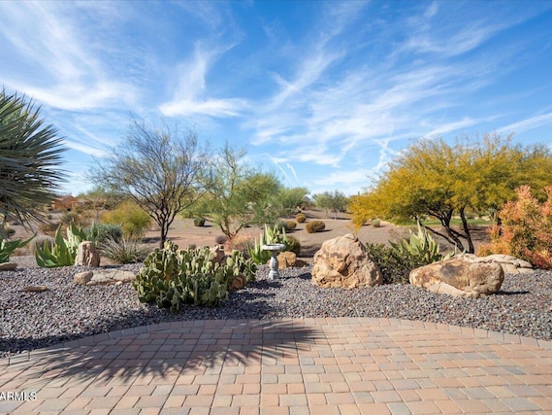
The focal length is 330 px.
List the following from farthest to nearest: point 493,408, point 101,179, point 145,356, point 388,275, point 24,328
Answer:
point 101,179 > point 388,275 > point 24,328 > point 145,356 > point 493,408

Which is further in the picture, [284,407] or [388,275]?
[388,275]

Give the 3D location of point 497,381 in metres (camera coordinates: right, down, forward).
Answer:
(2.12, 1.66, 3.12)

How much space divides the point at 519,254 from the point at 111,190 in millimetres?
15934

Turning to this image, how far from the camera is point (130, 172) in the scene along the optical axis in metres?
14.8

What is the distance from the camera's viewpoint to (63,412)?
2.66m

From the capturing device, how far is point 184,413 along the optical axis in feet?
8.68

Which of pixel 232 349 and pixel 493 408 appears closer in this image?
pixel 493 408

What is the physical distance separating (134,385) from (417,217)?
42.7ft

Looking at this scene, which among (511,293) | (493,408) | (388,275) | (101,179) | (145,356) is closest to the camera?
(493,408)

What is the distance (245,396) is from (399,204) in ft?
35.8

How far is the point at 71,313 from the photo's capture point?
5.07m

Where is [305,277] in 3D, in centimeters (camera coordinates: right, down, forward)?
(71, 171, 798)

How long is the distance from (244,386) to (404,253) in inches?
225

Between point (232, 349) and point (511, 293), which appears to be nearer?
point (232, 349)

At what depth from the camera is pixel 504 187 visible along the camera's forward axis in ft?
38.8

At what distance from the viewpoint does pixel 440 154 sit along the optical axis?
1357 centimetres

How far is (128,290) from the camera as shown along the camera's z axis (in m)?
6.31

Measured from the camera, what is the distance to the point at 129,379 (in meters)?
3.16

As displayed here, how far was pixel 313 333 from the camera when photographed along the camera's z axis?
4.30 m

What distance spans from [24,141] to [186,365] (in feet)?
12.4

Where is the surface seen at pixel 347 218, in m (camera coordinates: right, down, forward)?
(10.58, 1.60, 48.14)

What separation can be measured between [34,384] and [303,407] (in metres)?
2.53
